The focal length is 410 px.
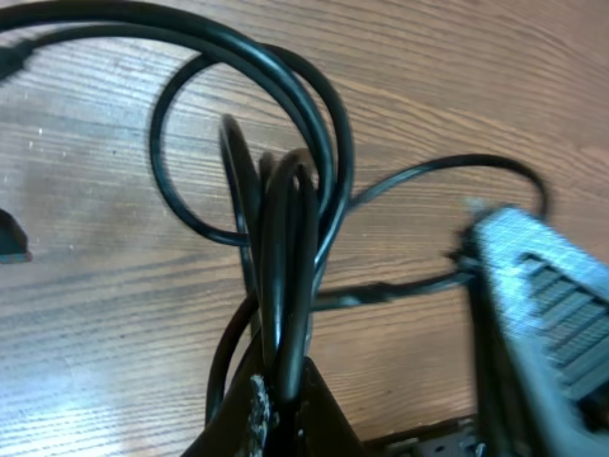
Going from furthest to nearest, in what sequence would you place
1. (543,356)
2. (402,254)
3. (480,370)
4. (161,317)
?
1. (402,254)
2. (161,317)
3. (480,370)
4. (543,356)

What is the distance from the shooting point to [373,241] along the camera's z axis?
16.52 inches

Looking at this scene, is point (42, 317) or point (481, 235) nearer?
point (481, 235)

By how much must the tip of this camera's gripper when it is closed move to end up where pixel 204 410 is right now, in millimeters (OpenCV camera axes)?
(-80, 121, 252)

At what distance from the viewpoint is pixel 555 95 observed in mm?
542

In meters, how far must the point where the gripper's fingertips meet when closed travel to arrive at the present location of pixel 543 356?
0.072

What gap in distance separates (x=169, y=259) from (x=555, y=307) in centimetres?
26.7

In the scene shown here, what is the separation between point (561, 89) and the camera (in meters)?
0.546

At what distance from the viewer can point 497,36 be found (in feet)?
1.550

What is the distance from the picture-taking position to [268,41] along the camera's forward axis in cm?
33.6

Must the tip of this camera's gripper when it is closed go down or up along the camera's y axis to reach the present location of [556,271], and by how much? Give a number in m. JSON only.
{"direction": "up", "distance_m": 0.022}

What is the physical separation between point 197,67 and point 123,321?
7.92 inches

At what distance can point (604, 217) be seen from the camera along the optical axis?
64.6 centimetres

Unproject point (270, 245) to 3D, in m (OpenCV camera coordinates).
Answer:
(-0.007, 0.004, 0.087)

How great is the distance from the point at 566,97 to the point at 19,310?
65.0 cm

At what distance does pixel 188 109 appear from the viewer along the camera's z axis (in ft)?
1.021

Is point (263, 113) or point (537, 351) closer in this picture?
point (537, 351)

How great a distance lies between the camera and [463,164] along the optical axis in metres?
0.471

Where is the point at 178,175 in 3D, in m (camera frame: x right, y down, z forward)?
(-0.097, -0.040, 0.314)

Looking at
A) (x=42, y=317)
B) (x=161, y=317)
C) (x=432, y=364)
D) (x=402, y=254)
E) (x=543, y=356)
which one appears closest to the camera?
(x=543, y=356)

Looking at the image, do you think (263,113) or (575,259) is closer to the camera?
(575,259)

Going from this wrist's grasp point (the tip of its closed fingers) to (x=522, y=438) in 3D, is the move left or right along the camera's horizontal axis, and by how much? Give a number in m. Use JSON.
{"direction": "right", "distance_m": 0.066}

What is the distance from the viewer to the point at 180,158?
31.3 cm

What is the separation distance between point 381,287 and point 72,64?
334 mm

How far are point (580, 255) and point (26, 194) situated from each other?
0.993 feet

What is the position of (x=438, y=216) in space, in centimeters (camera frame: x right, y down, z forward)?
(14.7, -1.3, 46.2)

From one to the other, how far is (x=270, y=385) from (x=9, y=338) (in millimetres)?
277
